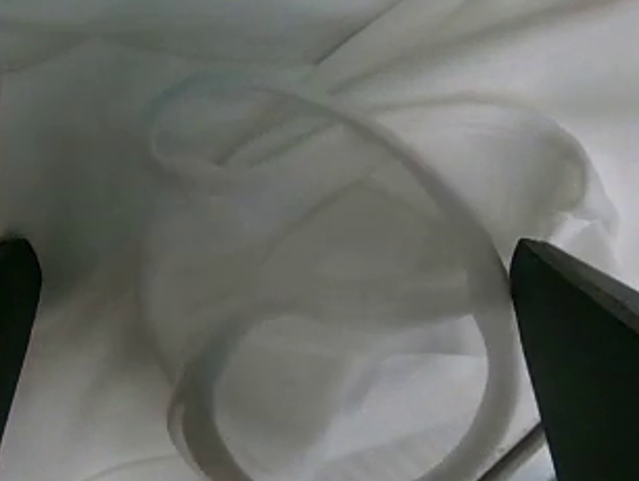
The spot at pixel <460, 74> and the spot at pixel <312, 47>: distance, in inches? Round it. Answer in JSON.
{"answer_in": 1}
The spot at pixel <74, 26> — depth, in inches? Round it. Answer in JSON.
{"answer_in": 5}
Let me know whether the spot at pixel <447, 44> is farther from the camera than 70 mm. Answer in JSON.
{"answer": true}
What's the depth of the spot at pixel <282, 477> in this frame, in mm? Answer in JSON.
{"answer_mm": 166}
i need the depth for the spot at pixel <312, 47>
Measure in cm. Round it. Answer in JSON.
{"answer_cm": 14}
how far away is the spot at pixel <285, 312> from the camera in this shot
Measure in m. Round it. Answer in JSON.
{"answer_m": 0.15}
